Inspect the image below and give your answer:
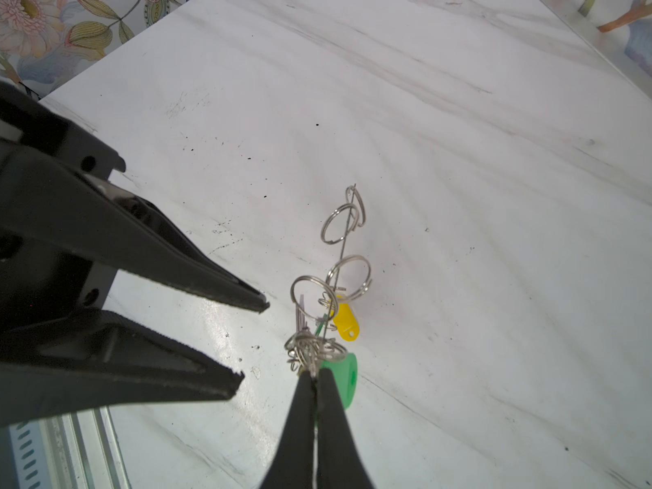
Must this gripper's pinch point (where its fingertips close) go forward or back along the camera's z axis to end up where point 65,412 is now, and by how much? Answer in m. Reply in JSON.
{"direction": "back", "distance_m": 0.021}

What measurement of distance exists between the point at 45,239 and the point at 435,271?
31.0cm

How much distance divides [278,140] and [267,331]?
0.744ft

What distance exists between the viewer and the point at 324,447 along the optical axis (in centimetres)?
6.5

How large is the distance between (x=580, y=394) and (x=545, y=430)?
0.152 feet

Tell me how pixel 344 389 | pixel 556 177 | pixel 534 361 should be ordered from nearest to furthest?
pixel 344 389 < pixel 534 361 < pixel 556 177

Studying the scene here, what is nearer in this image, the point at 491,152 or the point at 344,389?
the point at 344,389

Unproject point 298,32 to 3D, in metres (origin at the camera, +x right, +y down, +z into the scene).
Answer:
(-0.041, -0.290, 0.383)

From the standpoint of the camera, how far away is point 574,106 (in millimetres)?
324

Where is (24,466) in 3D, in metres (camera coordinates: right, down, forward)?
(-0.356, 0.246, 0.318)

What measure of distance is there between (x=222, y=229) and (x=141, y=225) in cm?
27.2

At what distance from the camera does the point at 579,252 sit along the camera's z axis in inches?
11.72

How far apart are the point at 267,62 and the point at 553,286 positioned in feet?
1.434

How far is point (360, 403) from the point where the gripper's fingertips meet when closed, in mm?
229

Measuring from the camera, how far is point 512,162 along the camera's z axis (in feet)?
1.051

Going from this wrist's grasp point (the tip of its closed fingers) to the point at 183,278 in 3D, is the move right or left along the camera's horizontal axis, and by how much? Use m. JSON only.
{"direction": "left", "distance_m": 0.041}

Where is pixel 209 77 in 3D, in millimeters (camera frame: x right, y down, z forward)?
(-173, -232, 386)

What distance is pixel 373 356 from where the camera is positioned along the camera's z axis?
30.1 centimetres

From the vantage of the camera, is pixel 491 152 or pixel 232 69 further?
pixel 232 69

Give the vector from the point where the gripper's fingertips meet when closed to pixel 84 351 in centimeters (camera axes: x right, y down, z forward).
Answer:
(-8.5, -0.8, 0.3)

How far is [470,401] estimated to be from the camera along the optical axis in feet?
0.936

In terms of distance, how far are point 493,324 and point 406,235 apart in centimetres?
12.1

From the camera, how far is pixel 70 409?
76 millimetres

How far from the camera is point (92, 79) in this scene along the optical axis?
41.1cm

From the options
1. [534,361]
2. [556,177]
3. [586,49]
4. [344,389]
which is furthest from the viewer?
[586,49]

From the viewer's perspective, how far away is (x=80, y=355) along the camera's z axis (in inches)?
3.83

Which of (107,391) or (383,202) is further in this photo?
(383,202)
